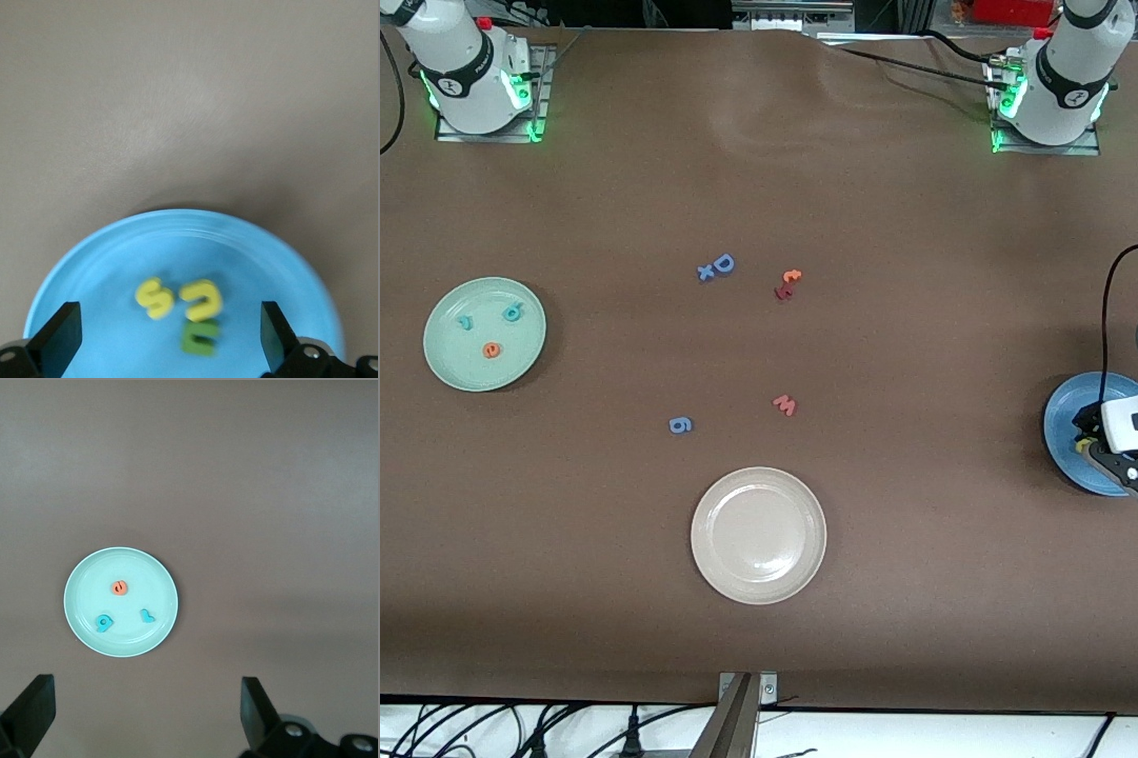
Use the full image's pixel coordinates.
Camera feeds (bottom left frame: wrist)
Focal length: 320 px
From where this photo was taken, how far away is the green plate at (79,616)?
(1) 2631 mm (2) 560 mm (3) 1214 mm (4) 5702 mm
2
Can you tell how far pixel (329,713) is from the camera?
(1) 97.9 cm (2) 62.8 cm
2
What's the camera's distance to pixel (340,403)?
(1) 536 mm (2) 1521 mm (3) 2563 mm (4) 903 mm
1
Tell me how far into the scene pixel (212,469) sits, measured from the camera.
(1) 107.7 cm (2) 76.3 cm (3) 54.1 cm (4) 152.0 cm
3
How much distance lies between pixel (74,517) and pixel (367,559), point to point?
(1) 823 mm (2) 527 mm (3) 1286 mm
2
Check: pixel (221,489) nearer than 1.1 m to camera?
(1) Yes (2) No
1
